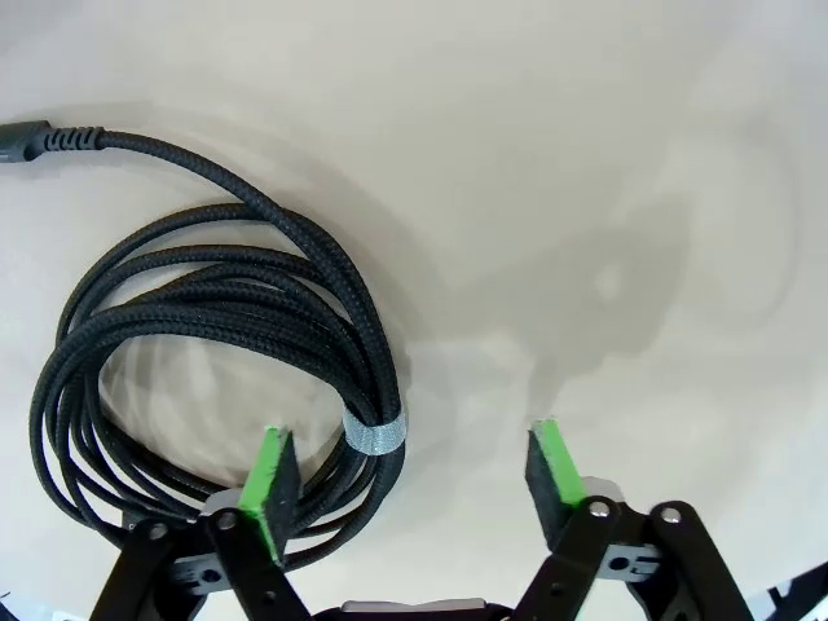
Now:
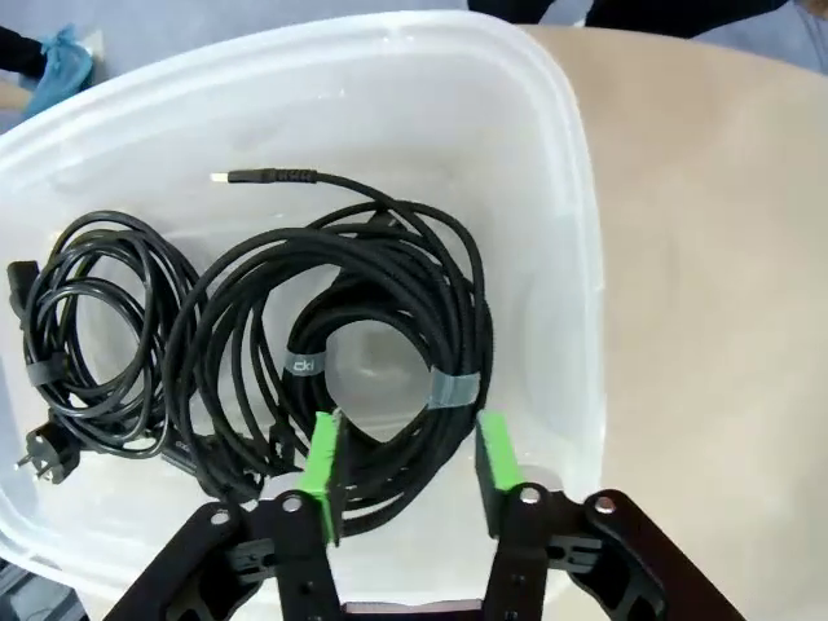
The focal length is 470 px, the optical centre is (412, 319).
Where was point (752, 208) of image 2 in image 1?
out of view
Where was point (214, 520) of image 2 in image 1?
on the gripper
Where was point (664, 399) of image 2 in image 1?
[65, 50]
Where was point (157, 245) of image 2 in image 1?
out of view
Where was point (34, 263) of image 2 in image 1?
out of view
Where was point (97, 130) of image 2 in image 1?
out of view
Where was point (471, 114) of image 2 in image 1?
out of view
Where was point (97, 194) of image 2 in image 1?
out of view
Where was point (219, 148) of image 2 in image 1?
out of view
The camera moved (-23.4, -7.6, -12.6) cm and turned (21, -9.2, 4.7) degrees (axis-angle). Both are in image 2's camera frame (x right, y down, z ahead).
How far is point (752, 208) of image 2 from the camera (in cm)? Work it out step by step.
Same point in image 1: out of view, so can't triangulate
Depth by eye ≈ 22.8 cm
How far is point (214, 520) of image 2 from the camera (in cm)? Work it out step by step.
Same point in image 1: it moves with the camera, so can't triangulate
Depth by eye ≈ 9.6 cm
